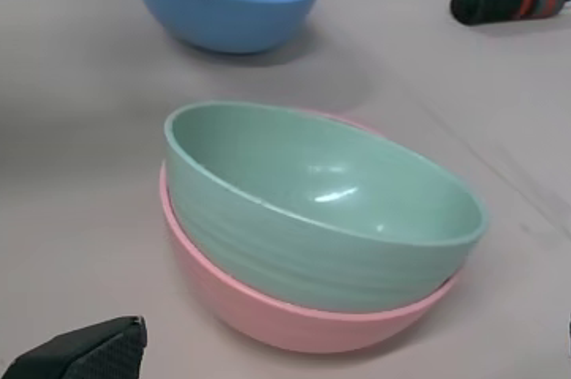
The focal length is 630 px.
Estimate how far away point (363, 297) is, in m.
0.23
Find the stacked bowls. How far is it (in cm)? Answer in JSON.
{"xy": [312, 202], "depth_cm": 31.9}
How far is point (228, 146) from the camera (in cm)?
29.0
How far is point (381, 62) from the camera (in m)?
0.49
